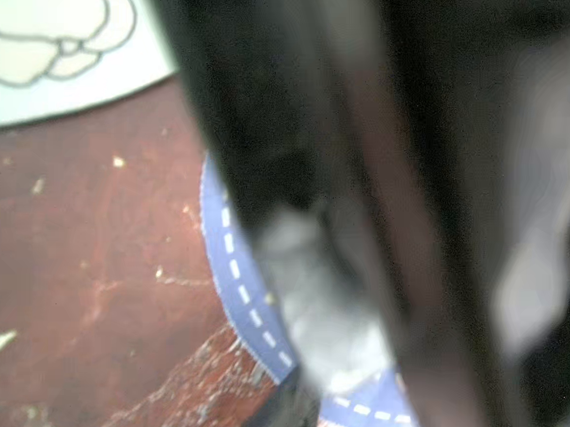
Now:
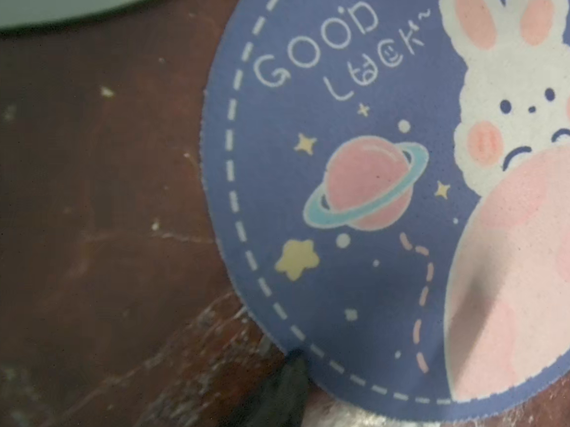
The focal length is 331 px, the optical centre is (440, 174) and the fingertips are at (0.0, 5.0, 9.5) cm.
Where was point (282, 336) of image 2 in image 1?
[272, 363]
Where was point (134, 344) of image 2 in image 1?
[140, 380]
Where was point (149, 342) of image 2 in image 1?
[153, 378]
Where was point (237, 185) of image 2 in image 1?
[231, 229]
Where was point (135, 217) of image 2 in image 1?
[141, 266]
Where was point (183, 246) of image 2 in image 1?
[183, 289]
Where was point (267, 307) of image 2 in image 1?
[258, 337]
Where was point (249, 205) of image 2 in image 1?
[242, 245]
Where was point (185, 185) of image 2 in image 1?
[184, 235]
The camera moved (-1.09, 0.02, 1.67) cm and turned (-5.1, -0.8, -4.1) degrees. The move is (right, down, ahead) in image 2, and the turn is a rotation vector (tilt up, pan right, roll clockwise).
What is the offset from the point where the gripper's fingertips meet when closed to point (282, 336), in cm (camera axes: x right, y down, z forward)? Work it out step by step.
Match in image 1: (272, 363)
Lens distortion: small, but non-square pixels can throw off triangulation
Depth by eye ≈ 9.5 cm
Right of the camera ≈ -4.5 cm
Down from the camera ≈ 4.4 cm
From the fingertips = (right, down, depth) - fingertips = (-4.5, 4.4, 9.5) - (0.0, 5.0, 9.5) = (-4.5, -0.6, 0.0) cm
Would the fingertips close on that exact spot? maybe
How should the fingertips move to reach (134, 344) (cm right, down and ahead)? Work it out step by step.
Match in image 1: (140, 380)
Lens distortion: small, but non-square pixels can throw off triangulation
Depth by eye ≈ 8.3 cm
Right of the camera ≈ -7.7 cm
Down from the camera ≈ 4.0 cm
From the fingertips = (right, down, depth) - fingertips = (-7.7, 4.0, 8.3) - (0.0, 5.0, 9.5) = (-7.7, -1.0, -1.2) cm
Would the fingertips close on that exact spot? no
